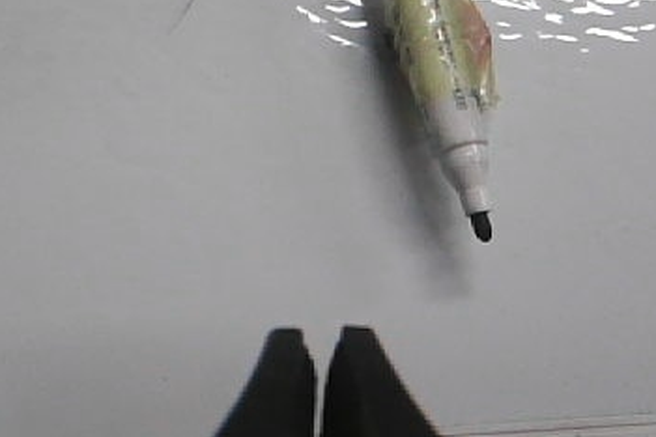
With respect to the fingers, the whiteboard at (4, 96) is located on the left.
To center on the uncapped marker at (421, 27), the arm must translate right.
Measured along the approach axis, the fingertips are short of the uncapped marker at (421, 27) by 15.2 centimeters.
